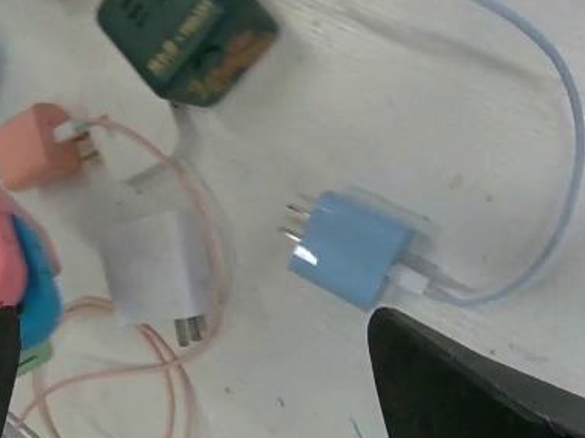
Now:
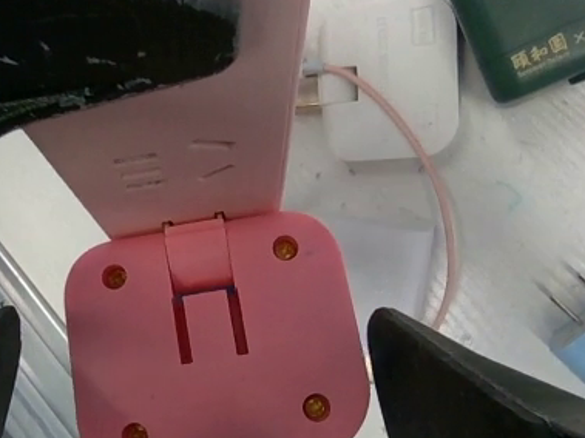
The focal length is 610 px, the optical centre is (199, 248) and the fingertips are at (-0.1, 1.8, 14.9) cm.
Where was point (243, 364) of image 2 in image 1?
out of view
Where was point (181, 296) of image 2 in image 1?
out of view
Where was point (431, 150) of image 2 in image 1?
[167, 152]
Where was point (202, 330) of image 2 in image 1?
out of view
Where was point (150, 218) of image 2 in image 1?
out of view
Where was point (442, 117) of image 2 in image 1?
[167, 128]
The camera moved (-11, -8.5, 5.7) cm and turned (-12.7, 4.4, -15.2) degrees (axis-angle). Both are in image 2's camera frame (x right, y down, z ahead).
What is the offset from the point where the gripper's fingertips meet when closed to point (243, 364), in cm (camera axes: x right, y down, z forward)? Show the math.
Match in image 1: out of view, so can't triangulate
Depth by eye ≈ 13.1 cm
Right of the camera = (x − centre x) × depth / focal length = (243 − 199) × 13.1 / 610 = 0.9 cm
Down from the camera = (y − centre y) × depth / focal length = (364 − 248) × 13.1 / 610 = 2.5 cm
Offset = (right, down, depth) − fingertips = (0.9, 2.5, 13.1) − (-0.1, 1.8, 14.9) = (1.0, 0.7, -1.8) cm
Between the fingers? yes
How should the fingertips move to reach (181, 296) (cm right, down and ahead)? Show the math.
Match in image 1: out of view, so can't triangulate
Depth by eye ≈ 13.6 cm
Right of the camera = (x − centre x) × depth / focal length = (181 − 199) × 13.6 / 610 = -0.4 cm
Down from the camera = (y − centre y) × depth / focal length = (296 − 248) × 13.6 / 610 = 1.1 cm
Offset = (right, down, depth) − fingertips = (-0.4, 1.1, 13.6) − (-0.1, 1.8, 14.9) = (-0.3, -0.7, -1.3) cm
Between the fingers? maybe
